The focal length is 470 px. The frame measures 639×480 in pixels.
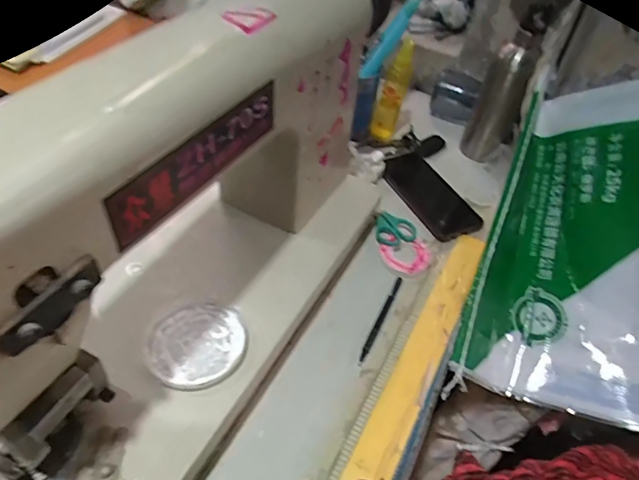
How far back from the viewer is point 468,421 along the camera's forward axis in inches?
26.81

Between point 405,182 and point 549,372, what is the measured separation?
37.4cm

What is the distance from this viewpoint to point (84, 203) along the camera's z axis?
244mm

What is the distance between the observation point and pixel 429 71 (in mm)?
889

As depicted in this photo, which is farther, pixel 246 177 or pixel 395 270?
pixel 395 270

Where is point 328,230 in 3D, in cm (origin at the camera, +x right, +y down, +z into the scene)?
(1.0, -1.1, 55.4)

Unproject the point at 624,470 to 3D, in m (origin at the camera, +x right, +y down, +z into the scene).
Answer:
(0.197, 0.148, 0.305)

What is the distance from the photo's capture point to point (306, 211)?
0.531m

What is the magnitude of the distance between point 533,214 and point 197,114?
527 mm

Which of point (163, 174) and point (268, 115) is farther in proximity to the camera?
point (268, 115)

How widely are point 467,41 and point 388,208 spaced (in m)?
0.377

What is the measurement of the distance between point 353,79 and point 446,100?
0.402 meters

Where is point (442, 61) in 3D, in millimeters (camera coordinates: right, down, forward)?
(220, -318, 848)

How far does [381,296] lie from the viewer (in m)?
0.551

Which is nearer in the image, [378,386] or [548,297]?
[378,386]

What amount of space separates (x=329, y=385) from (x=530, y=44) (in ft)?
1.587

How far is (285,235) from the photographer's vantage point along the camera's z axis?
21.68 inches

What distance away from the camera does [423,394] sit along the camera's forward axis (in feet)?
1.591

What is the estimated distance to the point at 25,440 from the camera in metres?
0.306

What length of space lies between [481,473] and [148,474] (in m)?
0.242

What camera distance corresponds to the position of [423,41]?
897 mm

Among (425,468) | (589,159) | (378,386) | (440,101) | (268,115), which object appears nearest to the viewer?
(268,115)

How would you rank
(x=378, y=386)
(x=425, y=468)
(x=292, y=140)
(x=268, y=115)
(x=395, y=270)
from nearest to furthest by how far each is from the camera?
1. (x=268, y=115)
2. (x=292, y=140)
3. (x=378, y=386)
4. (x=395, y=270)
5. (x=425, y=468)
